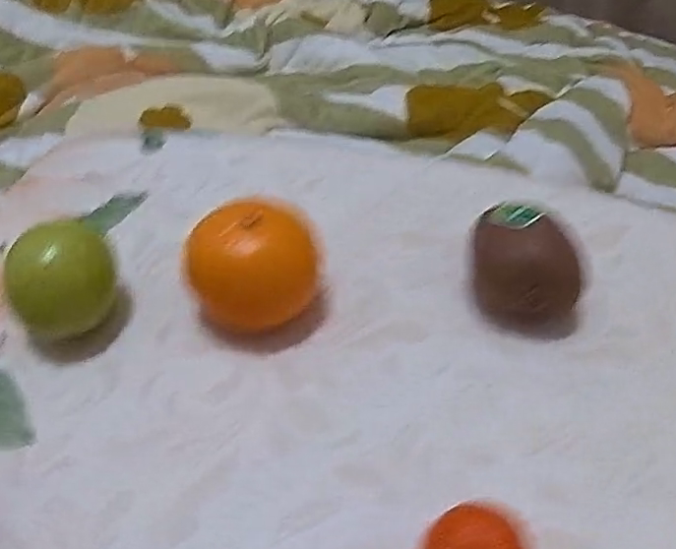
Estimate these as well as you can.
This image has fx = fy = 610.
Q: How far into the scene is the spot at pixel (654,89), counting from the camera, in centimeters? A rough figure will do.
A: Around 82 centimeters
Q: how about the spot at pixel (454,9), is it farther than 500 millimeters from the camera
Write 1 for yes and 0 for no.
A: 1
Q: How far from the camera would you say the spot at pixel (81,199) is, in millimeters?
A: Around 348 millimeters
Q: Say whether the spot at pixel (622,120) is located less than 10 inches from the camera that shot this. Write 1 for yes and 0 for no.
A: 0
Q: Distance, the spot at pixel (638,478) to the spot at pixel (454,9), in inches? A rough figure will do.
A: Around 42 inches
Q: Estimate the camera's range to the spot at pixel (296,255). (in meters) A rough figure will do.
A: Around 0.24 meters
